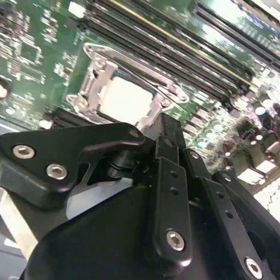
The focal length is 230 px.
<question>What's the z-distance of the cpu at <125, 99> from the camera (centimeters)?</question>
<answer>21.5 cm</answer>
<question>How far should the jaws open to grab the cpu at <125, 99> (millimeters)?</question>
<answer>45 mm</answer>
